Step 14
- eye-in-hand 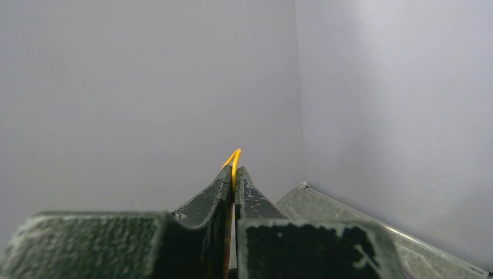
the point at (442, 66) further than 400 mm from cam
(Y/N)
Y.
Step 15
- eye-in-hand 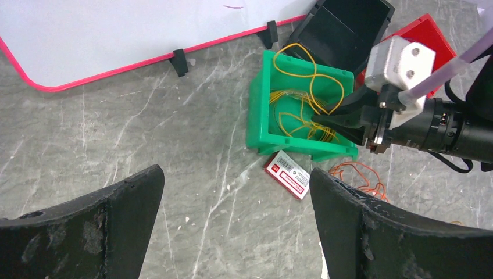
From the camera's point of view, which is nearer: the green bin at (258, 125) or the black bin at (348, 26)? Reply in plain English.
Pretty sure it's the green bin.
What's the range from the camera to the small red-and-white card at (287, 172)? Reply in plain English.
Around 359 mm.
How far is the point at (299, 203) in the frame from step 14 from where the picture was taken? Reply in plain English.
1006 mm.
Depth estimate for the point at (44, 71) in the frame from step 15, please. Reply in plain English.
Its depth is about 278 mm.
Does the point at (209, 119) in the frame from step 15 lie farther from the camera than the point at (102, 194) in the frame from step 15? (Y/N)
Y.
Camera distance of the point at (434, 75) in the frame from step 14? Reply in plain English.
The point at (434, 75) in the frame from step 14 sits about 607 mm away.
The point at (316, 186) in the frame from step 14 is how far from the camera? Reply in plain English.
Close to 1088 mm.
